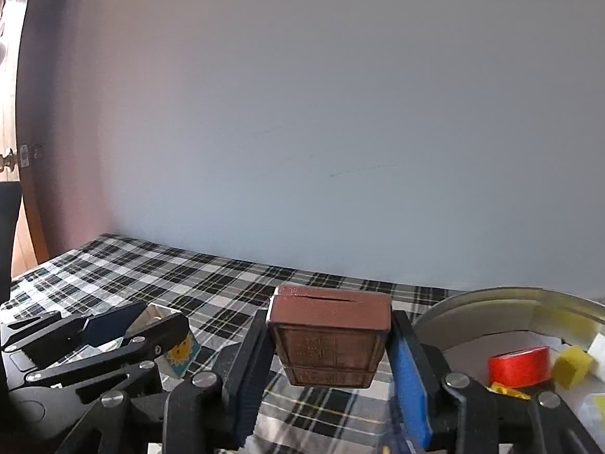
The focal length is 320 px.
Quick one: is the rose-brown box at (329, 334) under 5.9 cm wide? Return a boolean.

true

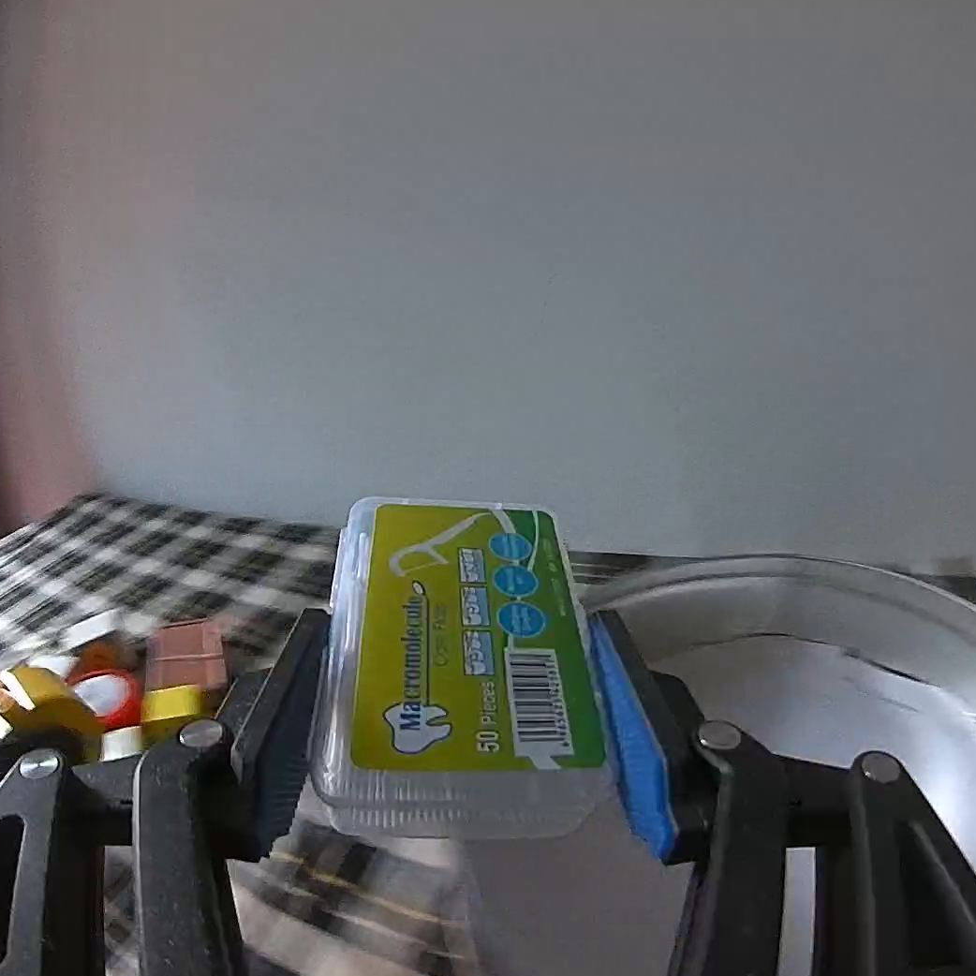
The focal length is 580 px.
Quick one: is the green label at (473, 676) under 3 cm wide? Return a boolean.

false

